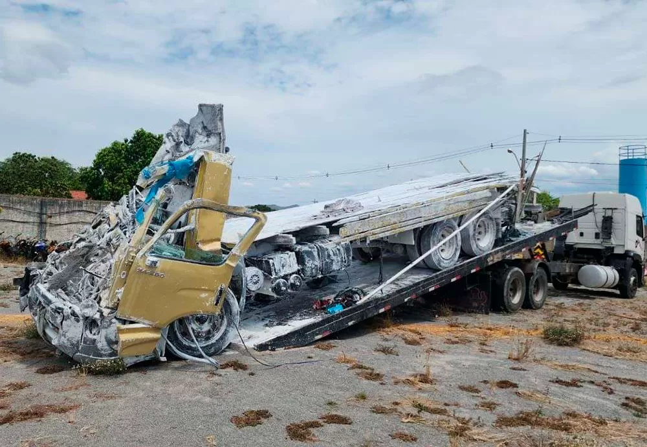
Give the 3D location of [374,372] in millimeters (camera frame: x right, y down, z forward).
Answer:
(607, 1752, 6652)

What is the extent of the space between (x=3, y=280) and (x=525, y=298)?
12463 mm

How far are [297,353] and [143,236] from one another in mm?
2563

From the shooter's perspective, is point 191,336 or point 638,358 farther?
point 638,358

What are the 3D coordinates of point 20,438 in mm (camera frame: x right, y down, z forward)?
(-2318, 1645, 4312)

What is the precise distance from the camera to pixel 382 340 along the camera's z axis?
27.8ft

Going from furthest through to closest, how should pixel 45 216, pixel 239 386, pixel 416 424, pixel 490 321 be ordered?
pixel 45 216 → pixel 490 321 → pixel 239 386 → pixel 416 424

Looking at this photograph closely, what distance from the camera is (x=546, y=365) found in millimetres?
7340

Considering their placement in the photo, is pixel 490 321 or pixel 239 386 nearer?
pixel 239 386

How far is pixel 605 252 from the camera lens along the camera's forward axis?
1573 cm

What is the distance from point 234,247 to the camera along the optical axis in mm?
6699

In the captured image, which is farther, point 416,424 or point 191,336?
point 191,336

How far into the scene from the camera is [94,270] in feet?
21.3

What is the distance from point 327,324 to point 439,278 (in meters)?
2.64

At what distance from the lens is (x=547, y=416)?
531 centimetres

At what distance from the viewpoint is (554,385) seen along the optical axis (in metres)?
6.45

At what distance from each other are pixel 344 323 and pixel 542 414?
3372mm

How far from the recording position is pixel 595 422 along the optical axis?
16.9ft

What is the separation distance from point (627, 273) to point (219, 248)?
12.7m

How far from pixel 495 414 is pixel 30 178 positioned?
39273 millimetres

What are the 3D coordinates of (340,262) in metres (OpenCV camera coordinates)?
(0.26, 0.59, 8.55)

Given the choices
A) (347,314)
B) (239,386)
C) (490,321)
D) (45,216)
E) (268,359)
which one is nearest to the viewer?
(239,386)

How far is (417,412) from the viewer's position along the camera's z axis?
17.2 feet
